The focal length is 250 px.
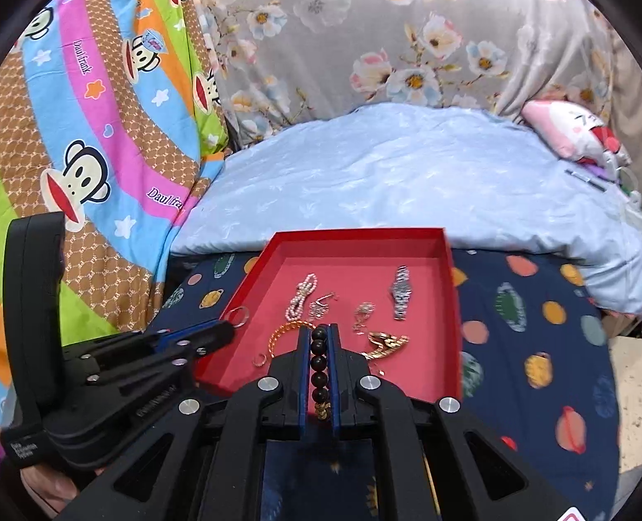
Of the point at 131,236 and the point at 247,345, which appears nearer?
the point at 247,345

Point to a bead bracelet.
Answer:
[319,365]

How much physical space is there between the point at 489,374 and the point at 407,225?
0.226m

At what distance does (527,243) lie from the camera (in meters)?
0.273

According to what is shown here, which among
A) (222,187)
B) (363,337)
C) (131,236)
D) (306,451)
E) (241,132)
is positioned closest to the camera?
(306,451)

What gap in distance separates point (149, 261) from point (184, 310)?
166 millimetres

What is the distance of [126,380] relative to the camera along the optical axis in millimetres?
77

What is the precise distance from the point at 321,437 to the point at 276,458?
47 millimetres

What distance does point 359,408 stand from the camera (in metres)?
0.068

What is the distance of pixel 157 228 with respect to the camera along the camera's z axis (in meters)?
0.490

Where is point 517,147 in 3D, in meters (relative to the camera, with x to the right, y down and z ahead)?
(0.596, -0.354, 0.551)

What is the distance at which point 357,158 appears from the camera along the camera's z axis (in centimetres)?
59.5

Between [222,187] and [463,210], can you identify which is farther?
[222,187]

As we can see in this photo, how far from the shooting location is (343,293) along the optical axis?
31.6 cm

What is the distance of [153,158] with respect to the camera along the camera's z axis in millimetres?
570

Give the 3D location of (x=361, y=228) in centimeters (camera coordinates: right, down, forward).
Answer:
(5.3, -4.2, 33.2)

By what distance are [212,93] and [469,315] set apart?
3.557 feet

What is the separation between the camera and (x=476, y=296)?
0.852 ft
